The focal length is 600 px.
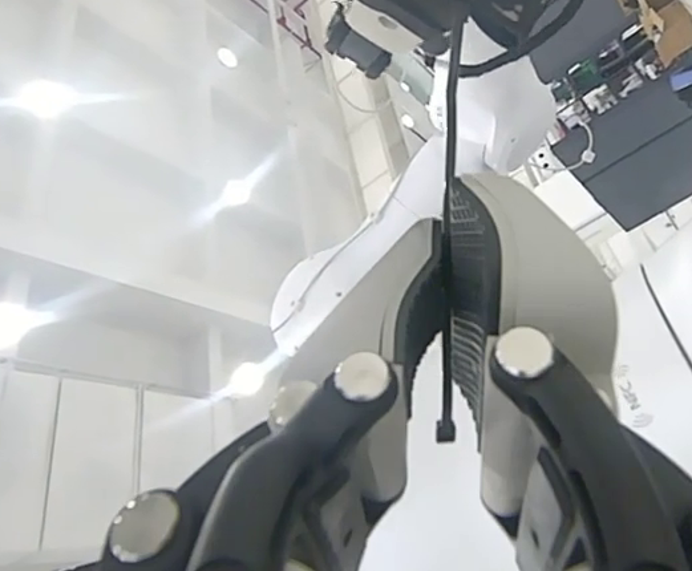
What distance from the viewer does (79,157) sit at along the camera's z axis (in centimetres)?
523.3

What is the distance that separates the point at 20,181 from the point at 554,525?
5385 mm

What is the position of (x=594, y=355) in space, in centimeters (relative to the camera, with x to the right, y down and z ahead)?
(4.2, 1.1, 9.5)

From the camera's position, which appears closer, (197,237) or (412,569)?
(412,569)

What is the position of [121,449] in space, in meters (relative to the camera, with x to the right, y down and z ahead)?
(-1.581, 1.157, 4.923)

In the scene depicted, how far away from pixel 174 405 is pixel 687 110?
15.338 feet

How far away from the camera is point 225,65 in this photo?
6793 mm

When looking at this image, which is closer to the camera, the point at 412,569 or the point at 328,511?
the point at 328,511

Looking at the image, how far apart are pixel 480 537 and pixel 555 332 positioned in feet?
1.089

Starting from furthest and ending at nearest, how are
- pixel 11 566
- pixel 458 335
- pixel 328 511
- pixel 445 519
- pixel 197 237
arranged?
pixel 197 237 > pixel 11 566 > pixel 445 519 > pixel 458 335 > pixel 328 511

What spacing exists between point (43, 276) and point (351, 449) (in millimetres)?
5250

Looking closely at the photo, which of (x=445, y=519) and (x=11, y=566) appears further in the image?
(x=11, y=566)

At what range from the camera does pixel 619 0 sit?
3801 mm

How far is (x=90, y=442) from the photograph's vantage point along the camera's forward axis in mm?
4823

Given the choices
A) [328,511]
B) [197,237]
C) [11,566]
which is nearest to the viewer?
[328,511]

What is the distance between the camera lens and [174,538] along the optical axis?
0.081 metres

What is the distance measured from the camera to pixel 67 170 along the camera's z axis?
5.136 meters

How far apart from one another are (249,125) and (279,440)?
22.412 ft

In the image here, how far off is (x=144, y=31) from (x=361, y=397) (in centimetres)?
711.0

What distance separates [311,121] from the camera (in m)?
7.088

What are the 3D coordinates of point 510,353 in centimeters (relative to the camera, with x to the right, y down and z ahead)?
(2.5, 1.0, 8.7)

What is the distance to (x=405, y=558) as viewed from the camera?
0.407m

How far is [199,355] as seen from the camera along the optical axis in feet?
18.139
